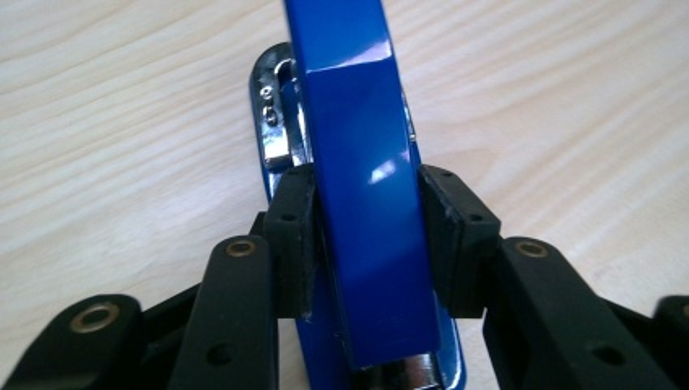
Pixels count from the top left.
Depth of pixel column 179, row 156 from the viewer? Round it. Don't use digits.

Thirteen centimetres

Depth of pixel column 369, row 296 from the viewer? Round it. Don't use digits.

Eight centimetres

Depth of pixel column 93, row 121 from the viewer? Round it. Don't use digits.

Fourteen centimetres

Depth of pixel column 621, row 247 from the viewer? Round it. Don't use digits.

Thirteen centimetres

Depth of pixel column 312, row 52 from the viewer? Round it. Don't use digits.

Eight centimetres

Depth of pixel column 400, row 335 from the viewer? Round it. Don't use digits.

Eight centimetres

